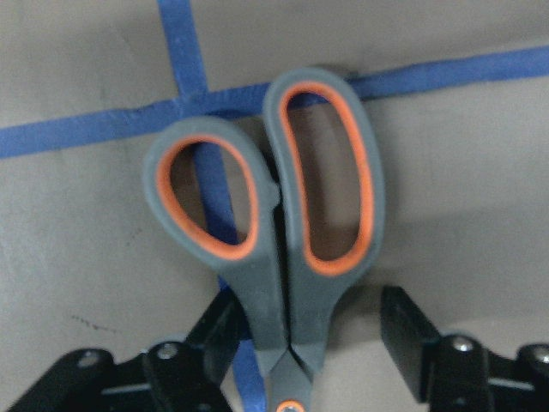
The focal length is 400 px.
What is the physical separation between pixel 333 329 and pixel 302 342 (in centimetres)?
1.6

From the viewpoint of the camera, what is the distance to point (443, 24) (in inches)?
5.30

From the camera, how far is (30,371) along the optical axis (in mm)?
140

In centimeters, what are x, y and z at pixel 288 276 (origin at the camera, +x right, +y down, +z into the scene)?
(0.4, 2.4, 13.4)

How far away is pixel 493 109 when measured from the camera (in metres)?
0.138

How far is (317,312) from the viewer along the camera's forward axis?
0.434 feet

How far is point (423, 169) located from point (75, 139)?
0.120 metres

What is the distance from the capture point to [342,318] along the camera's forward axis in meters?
0.144

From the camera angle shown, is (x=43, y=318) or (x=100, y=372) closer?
(x=100, y=372)

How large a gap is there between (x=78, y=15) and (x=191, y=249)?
85 mm

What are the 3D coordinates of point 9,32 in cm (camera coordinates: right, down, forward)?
(-8.7, -5.6, 12.8)

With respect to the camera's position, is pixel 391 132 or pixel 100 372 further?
pixel 391 132

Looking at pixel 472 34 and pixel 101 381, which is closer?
pixel 101 381

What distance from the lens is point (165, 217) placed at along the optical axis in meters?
0.131

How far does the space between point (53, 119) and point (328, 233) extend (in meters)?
0.101

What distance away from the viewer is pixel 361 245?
0.134 m

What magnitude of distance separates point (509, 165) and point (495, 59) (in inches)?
1.45

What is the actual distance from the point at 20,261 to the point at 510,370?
6.07 inches

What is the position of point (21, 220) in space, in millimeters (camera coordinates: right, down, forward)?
(-88, 5, 136)

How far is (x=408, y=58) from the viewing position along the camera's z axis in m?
0.135

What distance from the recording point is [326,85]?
0.418ft
